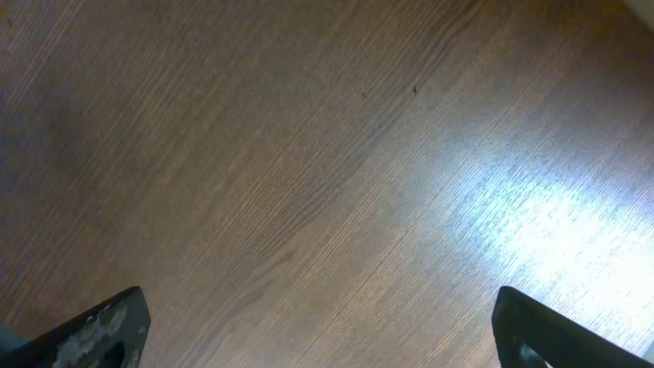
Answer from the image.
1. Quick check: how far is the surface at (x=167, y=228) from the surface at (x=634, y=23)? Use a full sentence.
The actual distance between the surface at (x=167, y=228) and the surface at (x=634, y=23) is close to 48.0 cm.
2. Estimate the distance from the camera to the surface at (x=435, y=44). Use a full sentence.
Looking through the camera, the surface at (x=435, y=44) is about 30.2 cm away.
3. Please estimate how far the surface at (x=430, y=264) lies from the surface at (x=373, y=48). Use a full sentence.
Going straight from the surface at (x=430, y=264) to the surface at (x=373, y=48) covers 21.5 cm.
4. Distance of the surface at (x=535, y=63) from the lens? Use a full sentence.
The surface at (x=535, y=63) appears at a camera distance of 31.0 cm.
